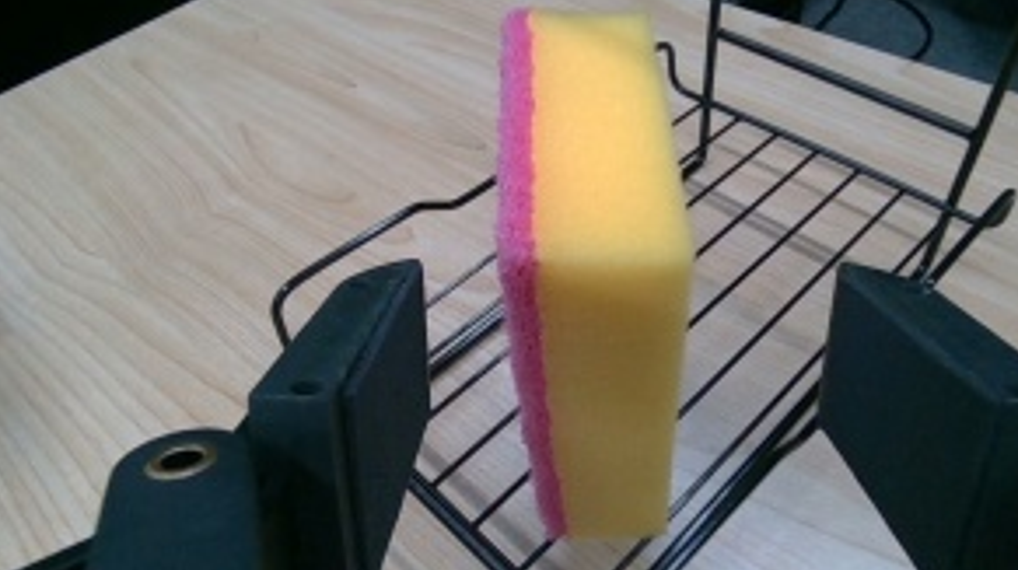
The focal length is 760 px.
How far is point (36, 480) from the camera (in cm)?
26.2
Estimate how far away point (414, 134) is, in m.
0.376
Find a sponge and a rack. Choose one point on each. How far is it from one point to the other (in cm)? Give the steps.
Sponge: at (596, 246), depth ≈ 11.1 cm
Rack: at (799, 211), depth ≈ 31.5 cm
Difference in the image plane ≈ 9.6 cm
Depth difference = 31.5 - 11.1 = 20.4 cm
Straight-line distance = √(difference in the image plane² + depth difference²) = √(9.6² + 20.4²) = 22.5 cm
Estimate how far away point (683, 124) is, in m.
0.358
